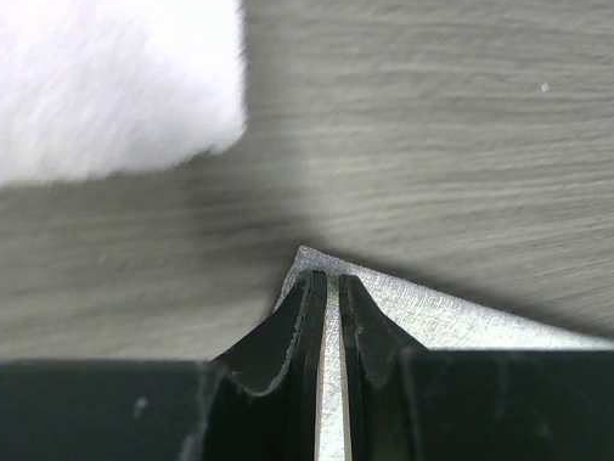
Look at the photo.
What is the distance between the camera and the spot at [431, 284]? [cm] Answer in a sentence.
The distance from the camera to the spot at [431, 284] is 17.6 cm.
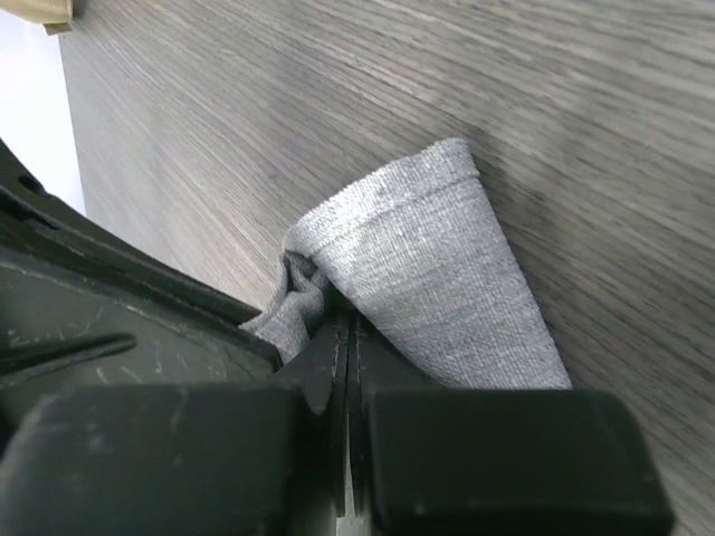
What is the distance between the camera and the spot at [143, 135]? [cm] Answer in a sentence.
The distance from the camera to the spot at [143, 135] is 28.3 cm.
